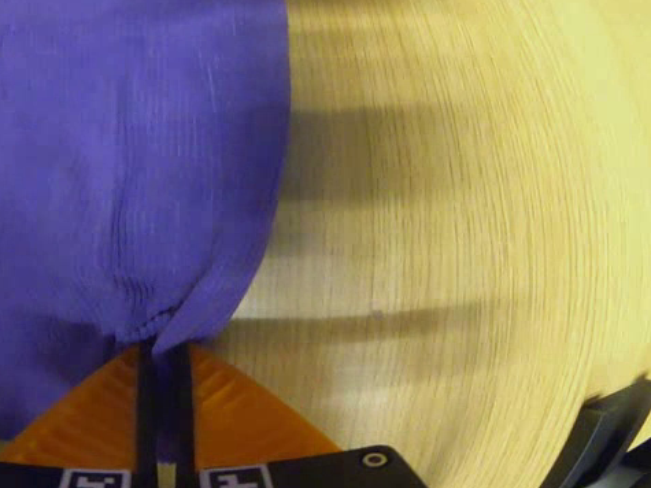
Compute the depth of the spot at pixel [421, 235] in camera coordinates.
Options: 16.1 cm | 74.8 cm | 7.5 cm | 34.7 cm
16.1 cm

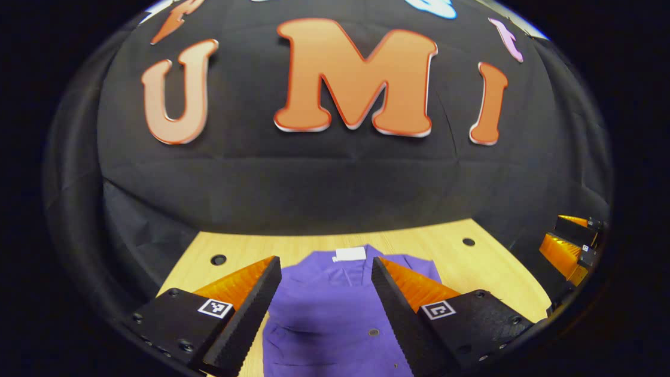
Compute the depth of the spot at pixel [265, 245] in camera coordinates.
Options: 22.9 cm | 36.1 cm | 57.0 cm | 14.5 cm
57.0 cm

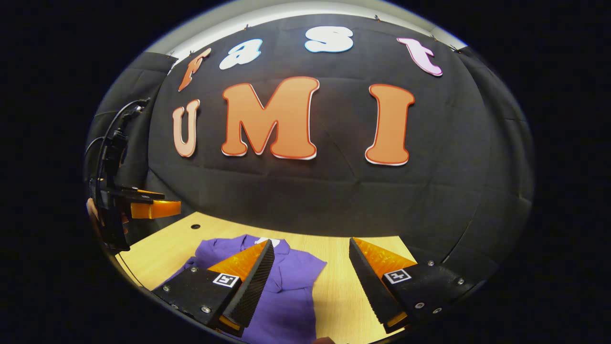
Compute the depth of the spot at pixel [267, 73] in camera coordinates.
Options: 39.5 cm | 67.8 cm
39.5 cm

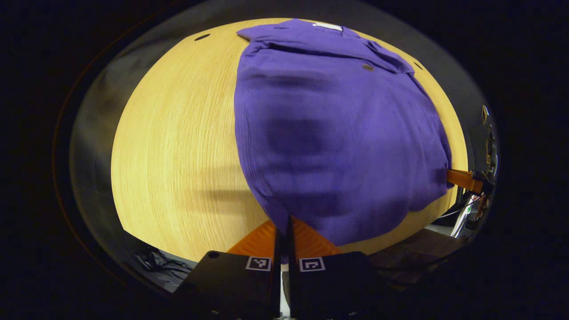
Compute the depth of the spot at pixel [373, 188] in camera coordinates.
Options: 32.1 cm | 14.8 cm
14.8 cm

